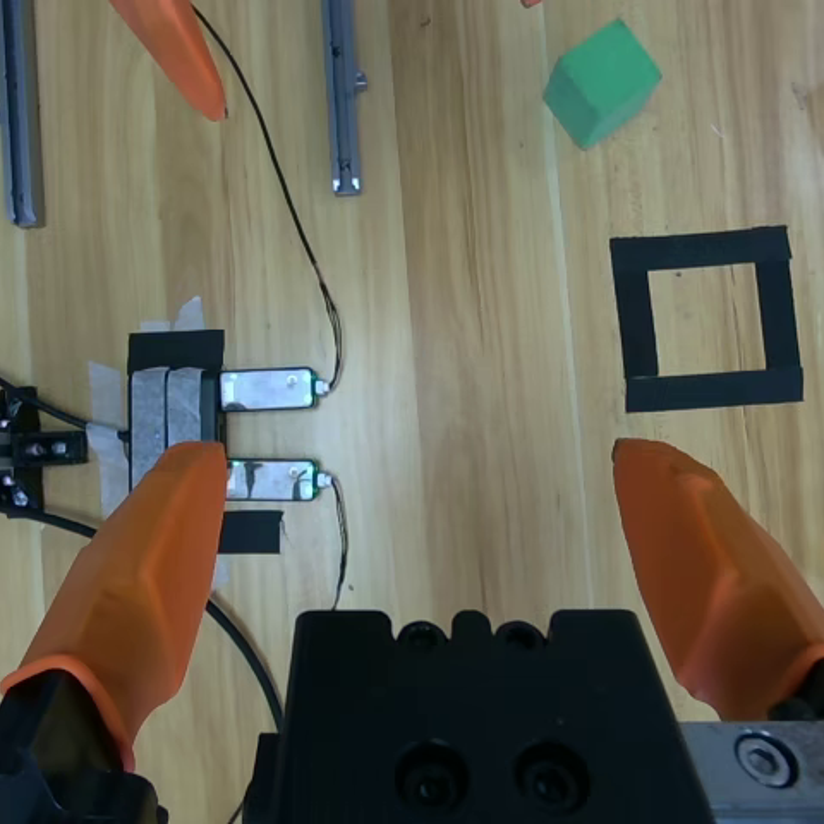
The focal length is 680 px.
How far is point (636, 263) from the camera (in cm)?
38.9
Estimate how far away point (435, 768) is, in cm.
6.9
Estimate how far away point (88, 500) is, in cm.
39.0
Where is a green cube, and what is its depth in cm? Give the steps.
Position in the image: (606, 78)
Opposite edges: (575, 47), (628, 121)
Apparent size = sqrt((628 - 575)^2 + (121 - 47)^2) = 91 px
Real size: about 5.0 cm
Distance = focal length * real size / apparent size = 680 * 5.0 / 91 = 37.4 cm
